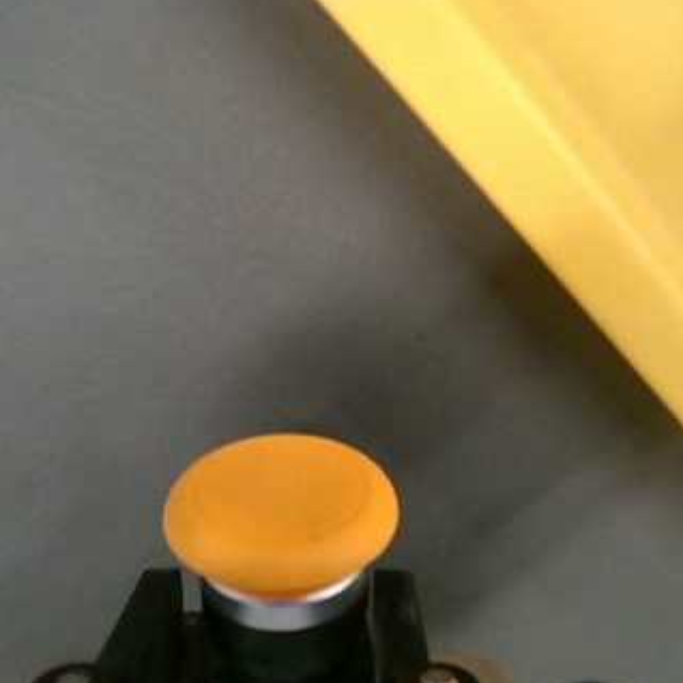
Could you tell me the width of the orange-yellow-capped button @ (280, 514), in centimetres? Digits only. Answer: 3.9
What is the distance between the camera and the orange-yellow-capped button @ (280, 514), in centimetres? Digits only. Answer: 13.9
